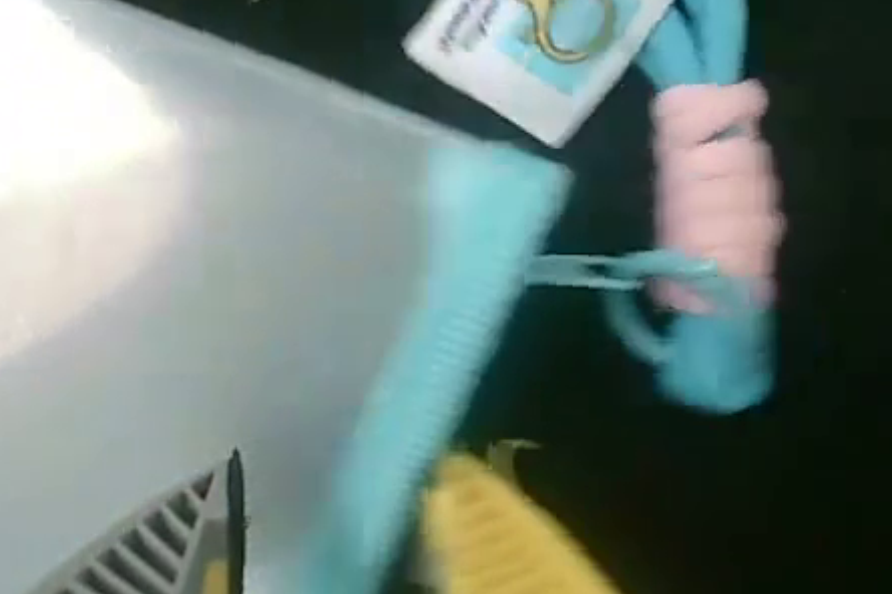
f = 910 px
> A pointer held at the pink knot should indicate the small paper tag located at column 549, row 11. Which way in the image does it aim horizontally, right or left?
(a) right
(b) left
b
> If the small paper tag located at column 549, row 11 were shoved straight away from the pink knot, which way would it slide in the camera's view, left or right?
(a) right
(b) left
b
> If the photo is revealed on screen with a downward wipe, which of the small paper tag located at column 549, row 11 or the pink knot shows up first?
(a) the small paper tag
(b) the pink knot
a
